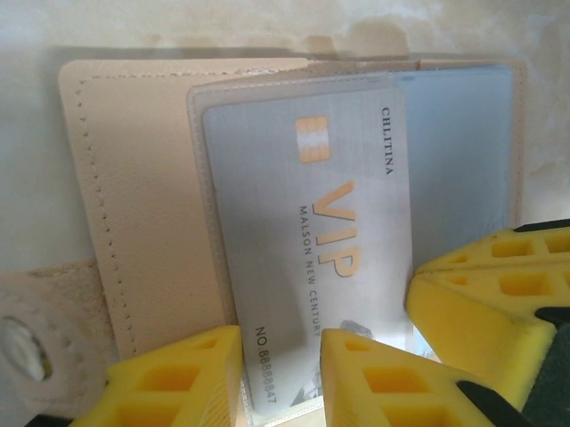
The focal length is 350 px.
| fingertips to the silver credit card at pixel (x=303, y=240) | 2.8 centimetres |
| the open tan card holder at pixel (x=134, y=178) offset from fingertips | left: 3.5 centimetres, up: 4.4 centimetres, forward: 0.8 centimetres |
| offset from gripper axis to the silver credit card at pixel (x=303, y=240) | right: 0.6 centimetres, up: 2.4 centimetres |
